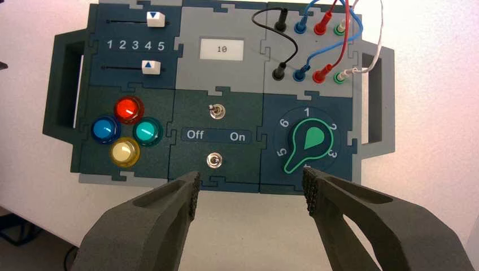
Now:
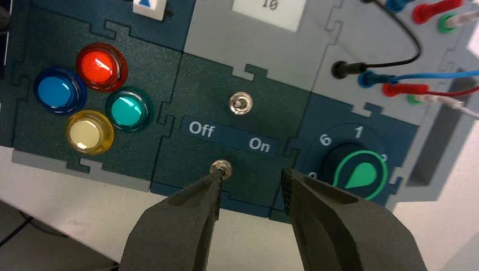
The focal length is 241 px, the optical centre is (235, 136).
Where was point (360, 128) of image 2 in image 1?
[307, 109]
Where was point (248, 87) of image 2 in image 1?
[220, 100]
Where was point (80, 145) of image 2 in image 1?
[119, 161]
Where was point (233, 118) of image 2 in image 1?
[215, 122]
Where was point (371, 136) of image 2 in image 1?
[318, 113]
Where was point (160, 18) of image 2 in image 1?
[158, 73]
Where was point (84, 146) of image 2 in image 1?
[121, 161]
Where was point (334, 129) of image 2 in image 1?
[288, 114]
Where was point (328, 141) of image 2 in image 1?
[286, 123]
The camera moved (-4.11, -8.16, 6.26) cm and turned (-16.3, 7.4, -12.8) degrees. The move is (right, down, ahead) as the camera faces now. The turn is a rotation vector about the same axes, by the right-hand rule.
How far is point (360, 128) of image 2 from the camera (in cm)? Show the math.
Same point in image 1: (307, 109)
Lens distortion: small
With the camera's turn undone = (307, 109) rotated by (16.3, -7.4, 12.8) degrees = (290, 52)
Shift in y = 52 - 128 = -76 px
Pixels from centre = 52 - 136 = -84 px
Depth = (focal length · move down - pixels from centre · move ahead) / shift = (241 · (-8.16) - (-84) · 6.26) / (-76) = (-1966.56 - (-525.84)) / (-76) = -1440.72 / (-76) = 19.0 cm
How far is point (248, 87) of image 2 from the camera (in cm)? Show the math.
Same point in image 1: (220, 100)
Lens distortion: small
With the camera's turn undone = (220, 100) rotated by (16.3, -7.4, 12.8) degrees = (203, 17)
Shift in y = 17 - 87 = -70 px
Pixels from centre = 17 - 136 = -119 px
Depth = (focal length · move down - pixels from centre · move ahead) / shift = (241 · (-8.16) - (-119) · 6.26) / (-70) = (-1966.56 - (-744.94)) / (-70) = -1221.62 / (-70) = 17.5 cm
